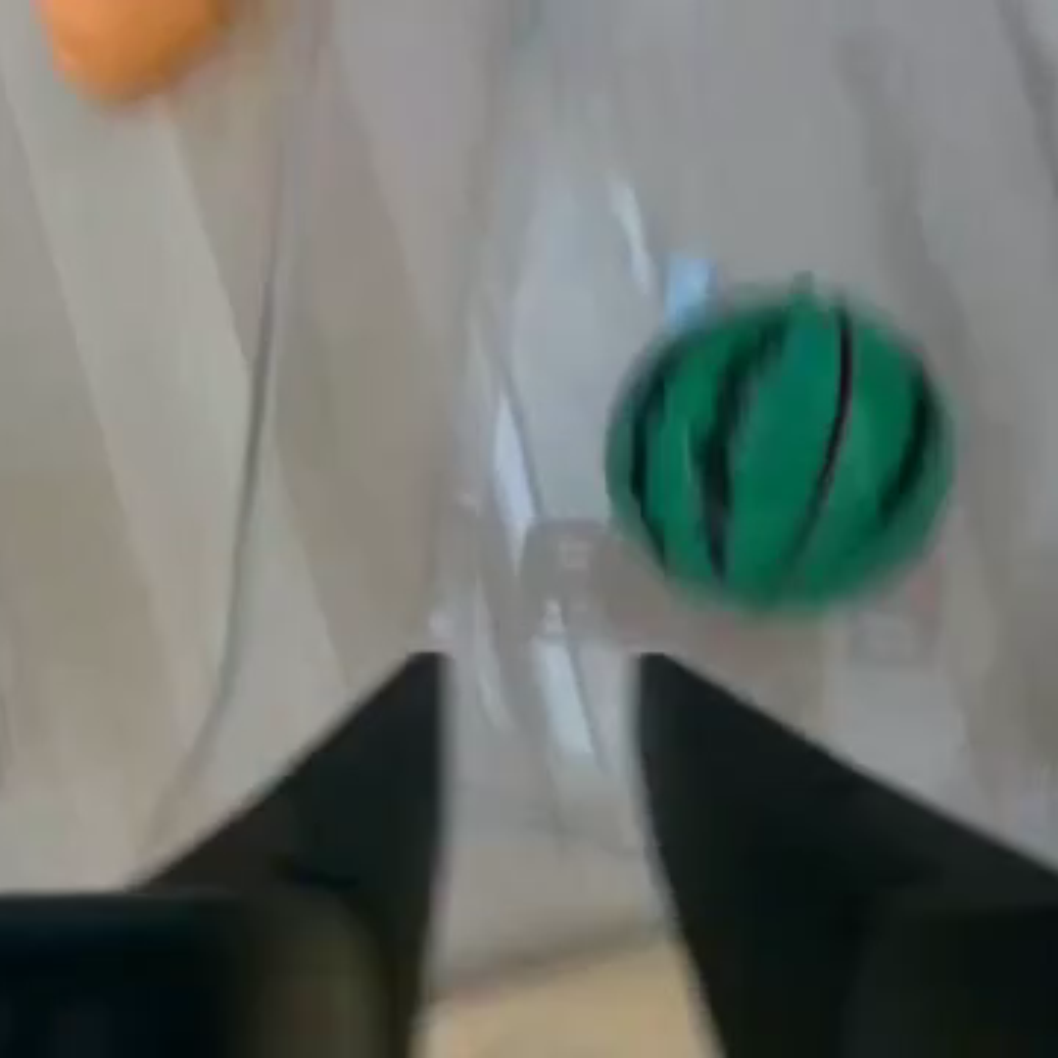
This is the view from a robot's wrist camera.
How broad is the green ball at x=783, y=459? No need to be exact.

6cm

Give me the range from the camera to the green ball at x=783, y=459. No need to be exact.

17cm

